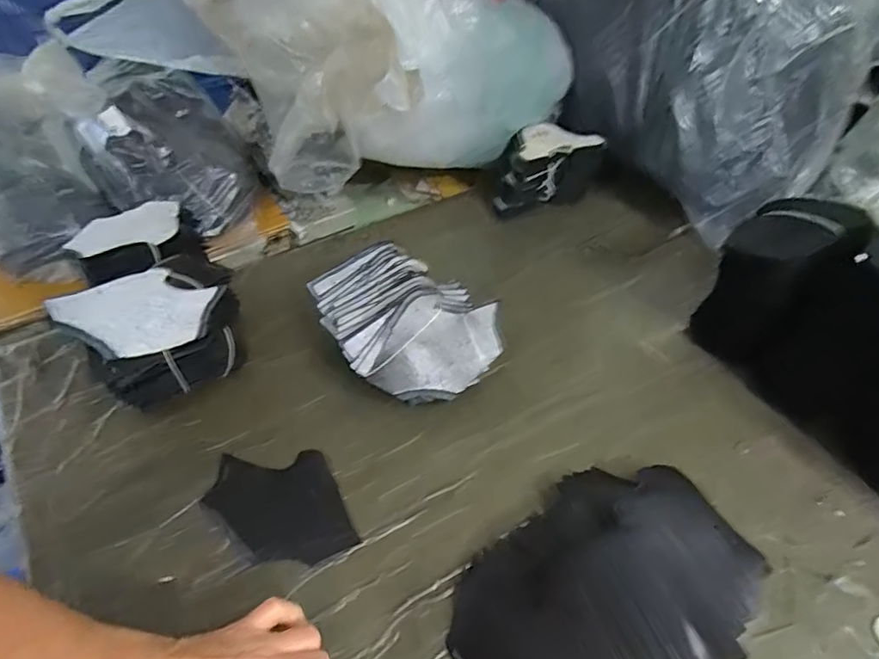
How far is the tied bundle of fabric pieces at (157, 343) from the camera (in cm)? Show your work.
Opposite edges: (62, 328), (226, 273)
Real size ≈ 16.6 cm
Apparent size = √((226 - 62)² + (328 - 273)²) = 173 px
Focal length ≈ 530 px
Distance from the camera = focal length × real size / apparent size = 530 × 16.6 / 173 = 50.9 cm
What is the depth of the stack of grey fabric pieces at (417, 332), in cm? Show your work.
Opposite edges: (318, 277), (486, 374)
Real size ≈ 20.1 cm
Apparent size = √((486 - 318)² + (374 - 277)²) = 194 px
Distance from the camera = focal length × real size / apparent size = 530 × 20.1 / 194 = 54.9 cm
